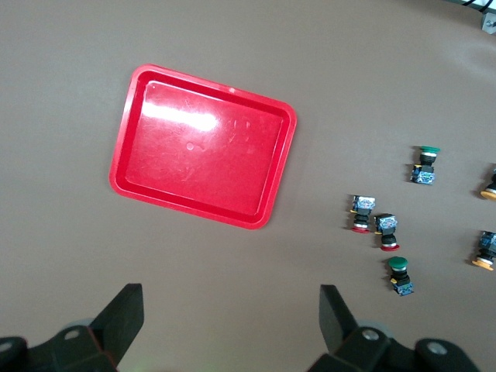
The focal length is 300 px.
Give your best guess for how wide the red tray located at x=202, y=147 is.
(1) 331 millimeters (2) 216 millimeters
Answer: (1)
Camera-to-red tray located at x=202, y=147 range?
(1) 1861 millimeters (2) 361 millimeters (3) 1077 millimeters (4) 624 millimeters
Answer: (4)
